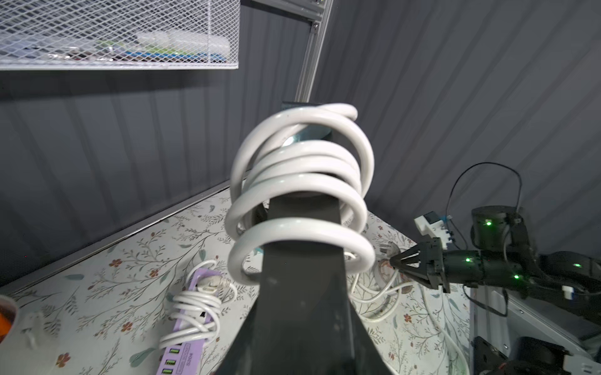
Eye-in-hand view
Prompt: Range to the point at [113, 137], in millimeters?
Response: 378

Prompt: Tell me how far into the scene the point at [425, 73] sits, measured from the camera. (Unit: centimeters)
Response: 53.4

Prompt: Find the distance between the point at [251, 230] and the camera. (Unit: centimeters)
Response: 7.8

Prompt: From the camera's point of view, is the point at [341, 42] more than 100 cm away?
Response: Nope.

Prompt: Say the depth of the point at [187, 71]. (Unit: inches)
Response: 16.5

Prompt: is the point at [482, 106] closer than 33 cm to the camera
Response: Nope.

